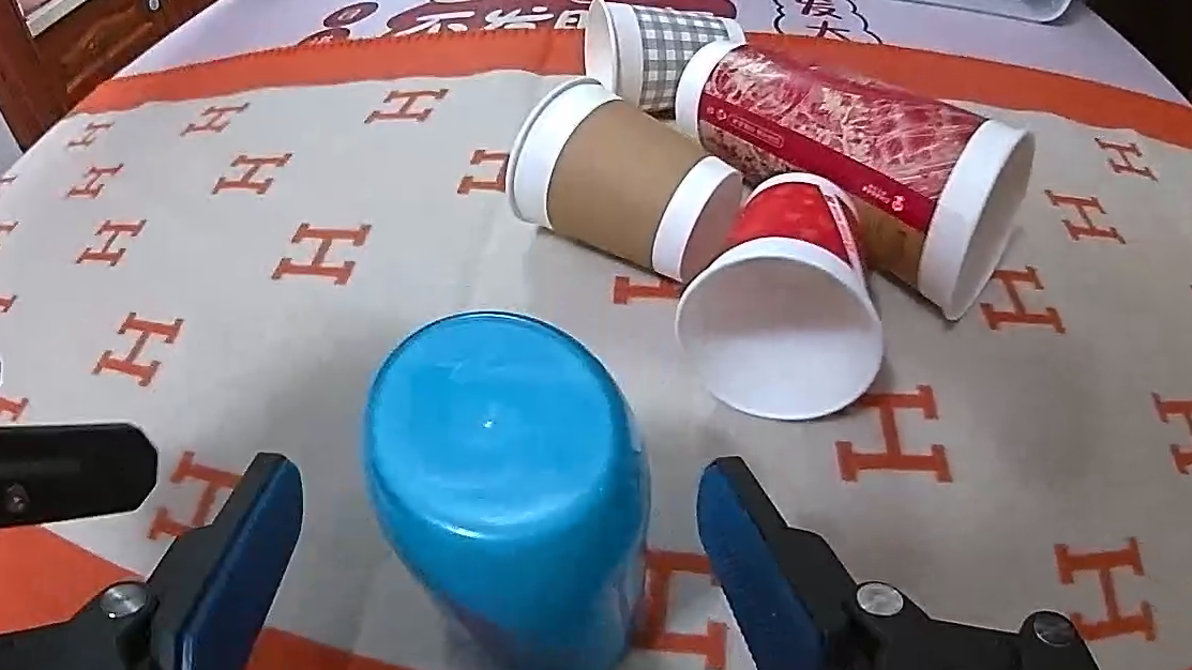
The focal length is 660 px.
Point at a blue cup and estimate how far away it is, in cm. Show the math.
Pixel: (502, 454)
Endpoints: (393, 546), (643, 454)
Apparent size = sqrt((643 - 393)^2 + (546 - 454)^2) = 266 px
Actual size ≈ 5.3 cm
Depth = focal length * actual size / apparent size = 660 * 5.3 / 266 = 13.2 cm
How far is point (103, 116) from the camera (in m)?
0.570
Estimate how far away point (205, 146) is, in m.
0.462
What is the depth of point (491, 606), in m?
0.121
